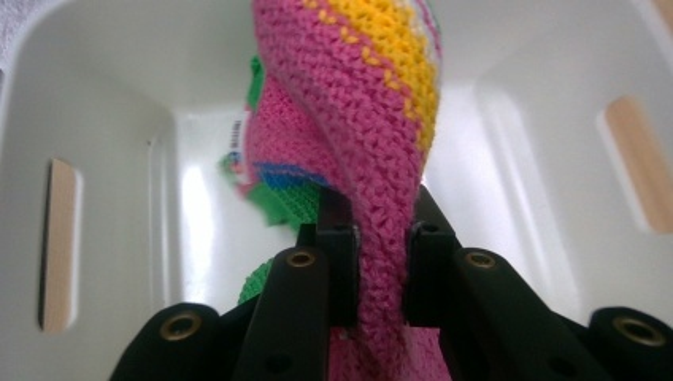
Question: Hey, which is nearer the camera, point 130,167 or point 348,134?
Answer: Point 348,134.

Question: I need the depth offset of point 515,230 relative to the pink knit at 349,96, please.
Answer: Roughly 13.4 cm.

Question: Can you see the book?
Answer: No.

